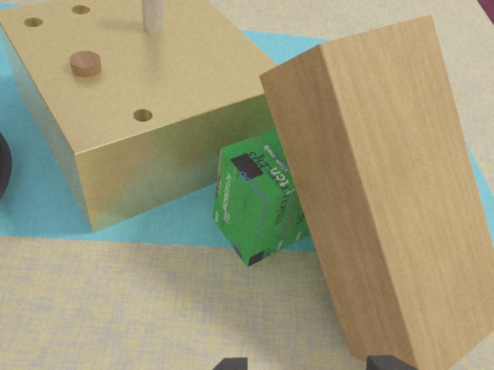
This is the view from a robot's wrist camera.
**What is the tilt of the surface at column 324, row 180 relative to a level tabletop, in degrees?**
90

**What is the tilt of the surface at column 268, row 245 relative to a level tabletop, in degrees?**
90

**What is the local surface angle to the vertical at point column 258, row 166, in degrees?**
90

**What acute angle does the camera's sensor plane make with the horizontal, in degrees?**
41

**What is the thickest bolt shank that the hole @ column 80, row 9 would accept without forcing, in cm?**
1

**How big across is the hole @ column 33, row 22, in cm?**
1

